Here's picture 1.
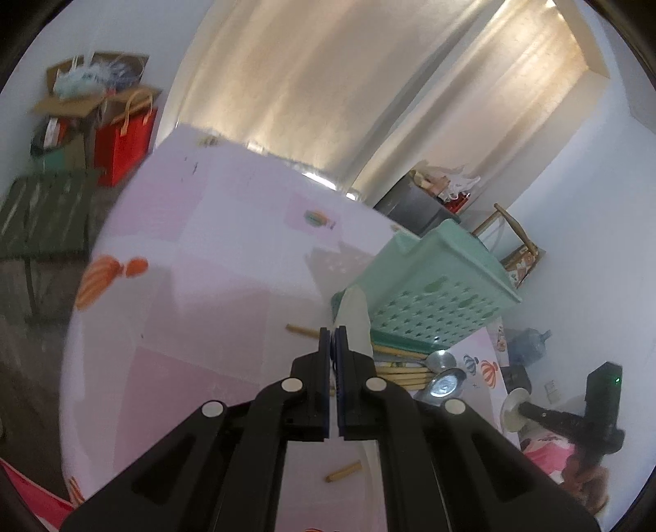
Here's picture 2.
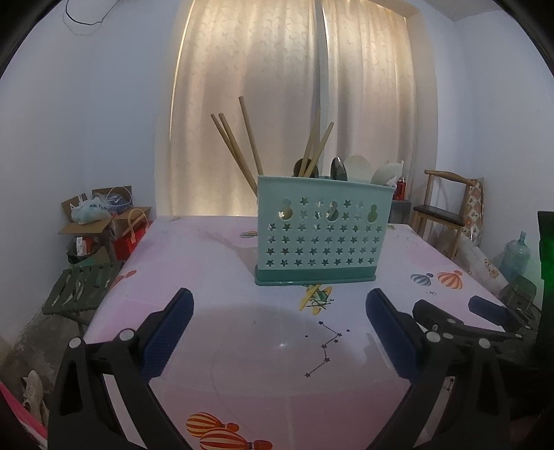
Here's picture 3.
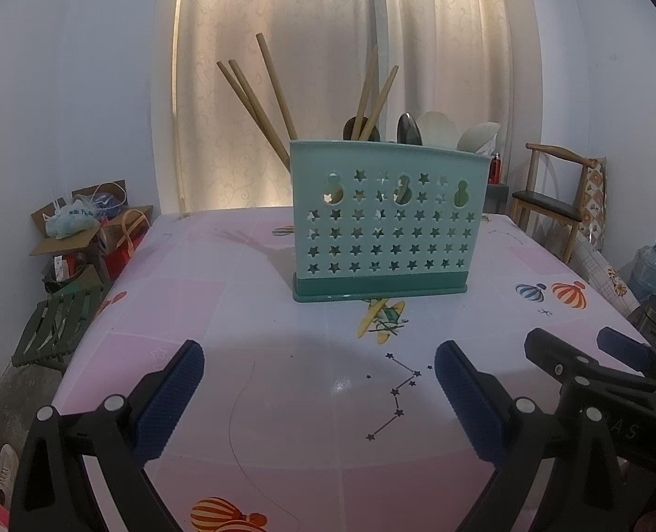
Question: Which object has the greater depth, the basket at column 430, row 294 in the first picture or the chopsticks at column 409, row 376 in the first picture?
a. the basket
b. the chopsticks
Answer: b

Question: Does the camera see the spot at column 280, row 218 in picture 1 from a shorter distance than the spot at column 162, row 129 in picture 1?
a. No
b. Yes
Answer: b

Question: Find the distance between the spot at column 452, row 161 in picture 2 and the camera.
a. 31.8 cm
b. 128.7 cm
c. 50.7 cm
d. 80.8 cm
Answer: b

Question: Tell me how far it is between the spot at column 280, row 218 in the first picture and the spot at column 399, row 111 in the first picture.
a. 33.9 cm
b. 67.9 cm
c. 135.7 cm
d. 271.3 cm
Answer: c

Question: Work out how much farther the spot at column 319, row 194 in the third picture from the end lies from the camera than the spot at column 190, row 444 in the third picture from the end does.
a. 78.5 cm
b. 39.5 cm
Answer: b

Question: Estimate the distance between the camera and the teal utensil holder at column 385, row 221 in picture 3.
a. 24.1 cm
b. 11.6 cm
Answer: a

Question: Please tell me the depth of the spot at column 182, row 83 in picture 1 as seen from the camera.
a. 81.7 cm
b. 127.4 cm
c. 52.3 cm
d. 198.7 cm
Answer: a

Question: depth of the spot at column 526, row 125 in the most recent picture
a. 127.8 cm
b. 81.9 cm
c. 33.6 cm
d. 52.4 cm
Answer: a

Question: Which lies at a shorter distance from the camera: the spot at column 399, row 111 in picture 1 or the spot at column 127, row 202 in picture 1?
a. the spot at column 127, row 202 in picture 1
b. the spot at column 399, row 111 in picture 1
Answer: a

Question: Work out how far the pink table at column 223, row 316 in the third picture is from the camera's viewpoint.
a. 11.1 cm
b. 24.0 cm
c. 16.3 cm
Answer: b

